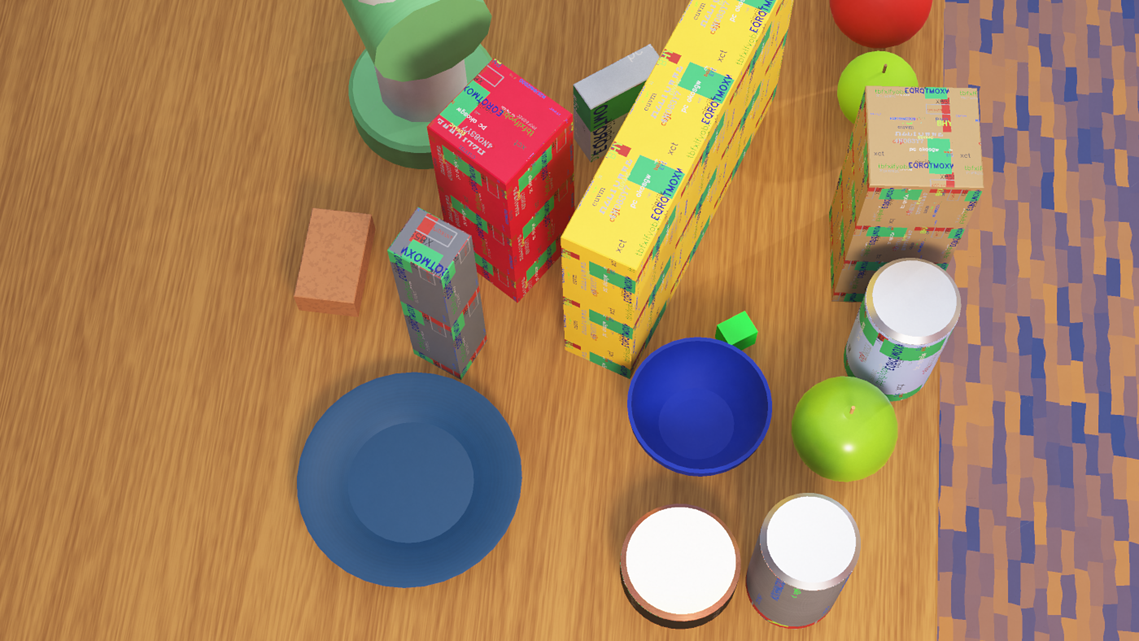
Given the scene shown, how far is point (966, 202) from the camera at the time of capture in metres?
1.14

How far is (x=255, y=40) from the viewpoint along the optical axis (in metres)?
1.40

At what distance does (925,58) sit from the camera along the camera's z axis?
1388 mm

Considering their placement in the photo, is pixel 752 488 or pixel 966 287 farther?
pixel 966 287

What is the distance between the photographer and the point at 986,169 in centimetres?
213.0

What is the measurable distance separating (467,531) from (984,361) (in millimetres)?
992

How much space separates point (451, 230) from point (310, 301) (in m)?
0.20

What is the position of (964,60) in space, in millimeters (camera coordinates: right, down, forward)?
(513, -338, 2193)

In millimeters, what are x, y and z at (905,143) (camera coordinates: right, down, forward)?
(226, -119, 1136)

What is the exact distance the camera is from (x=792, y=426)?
1.23 metres

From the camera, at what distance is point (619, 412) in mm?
1271

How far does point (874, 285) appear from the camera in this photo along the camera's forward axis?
1176 millimetres

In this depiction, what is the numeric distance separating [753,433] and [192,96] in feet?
1.76

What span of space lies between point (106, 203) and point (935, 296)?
2.137ft

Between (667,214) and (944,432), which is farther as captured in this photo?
(944,432)

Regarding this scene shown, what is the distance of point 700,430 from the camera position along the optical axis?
1.26 metres

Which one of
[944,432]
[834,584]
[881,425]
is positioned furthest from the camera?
[944,432]

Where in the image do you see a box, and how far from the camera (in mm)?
(438, 292), 1136 mm
